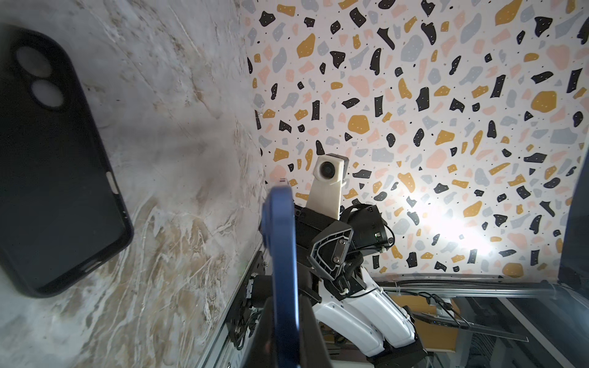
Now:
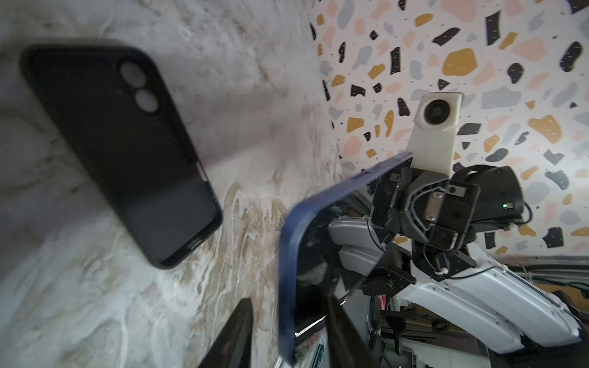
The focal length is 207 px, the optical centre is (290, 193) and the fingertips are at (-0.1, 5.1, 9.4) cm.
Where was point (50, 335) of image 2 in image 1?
out of view
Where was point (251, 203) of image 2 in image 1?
[169, 222]
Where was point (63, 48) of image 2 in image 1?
out of view
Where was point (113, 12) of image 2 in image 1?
out of view
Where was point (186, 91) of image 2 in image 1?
[104, 93]
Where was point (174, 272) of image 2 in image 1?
[55, 301]
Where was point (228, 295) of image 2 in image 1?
[128, 326]
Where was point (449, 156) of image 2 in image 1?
[336, 203]
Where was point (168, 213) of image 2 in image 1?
[58, 228]
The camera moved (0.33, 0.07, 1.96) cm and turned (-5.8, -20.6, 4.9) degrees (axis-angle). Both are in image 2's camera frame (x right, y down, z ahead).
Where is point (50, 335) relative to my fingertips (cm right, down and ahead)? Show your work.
Match in image 1: out of view, so can't triangulate
Depth ~ 11.4 cm
Right of the camera ~ -13.3 cm
Down from the camera ~ 7.3 cm
Offset = (right, down, depth) - fingertips = (-13.3, 7.3, 11.4) - (-0.1, 5.1, 9.4) = (-13.2, 2.2, 2.0) cm
Between the fingers? no
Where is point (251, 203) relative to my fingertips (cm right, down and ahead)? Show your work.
Match in image 1: (169, 222)
Lens distortion: small
Corrected for the turn = (169, 222) rotated by (5.8, 20.6, -4.9) degrees = (257, 204)
Disparity in x = 257 - 251 = 6 px, too small to triangulate
Depth ~ 26.3 cm
Right of the camera = (x - centre x) * depth / focal length = (251 - 290) * 26.3 / 207 = -5.0 cm
Down from the camera = (y - centre y) * depth / focal length = (203 - 193) * 26.3 / 207 = 1.3 cm
Offset = (right, down, depth) - fingertips = (-5.0, 1.3, 26.3) - (-0.1, 5.1, 9.4) = (-4.9, -3.8, 16.9) cm
Between the fingers? no
